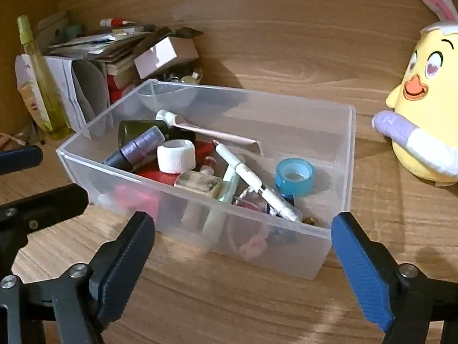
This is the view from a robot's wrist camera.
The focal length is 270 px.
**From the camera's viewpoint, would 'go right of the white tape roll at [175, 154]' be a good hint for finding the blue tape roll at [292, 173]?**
Yes.

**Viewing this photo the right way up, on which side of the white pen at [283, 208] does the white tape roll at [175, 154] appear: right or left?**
Left.

